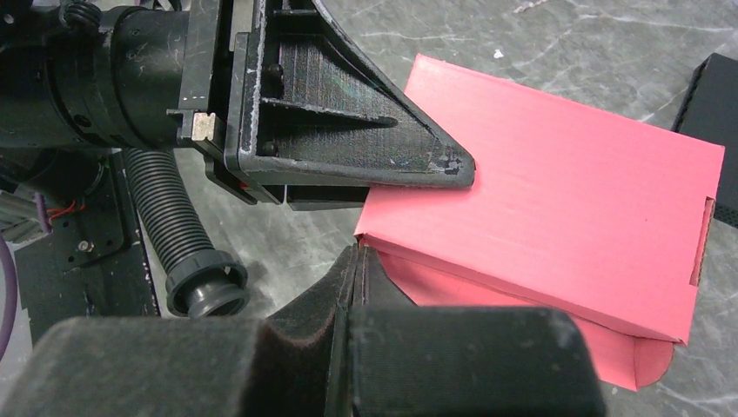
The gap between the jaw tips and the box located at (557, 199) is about 7.8 centimetres.
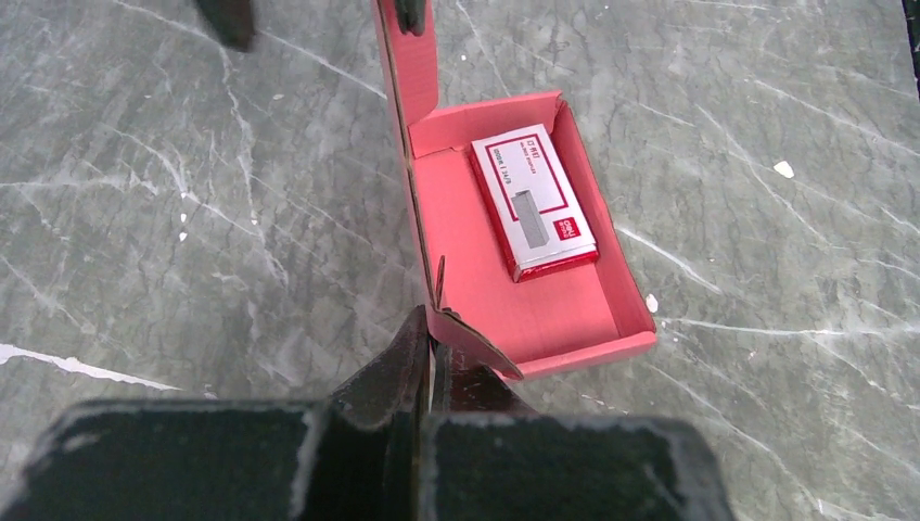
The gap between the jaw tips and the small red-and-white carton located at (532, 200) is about 8.8 centimetres.
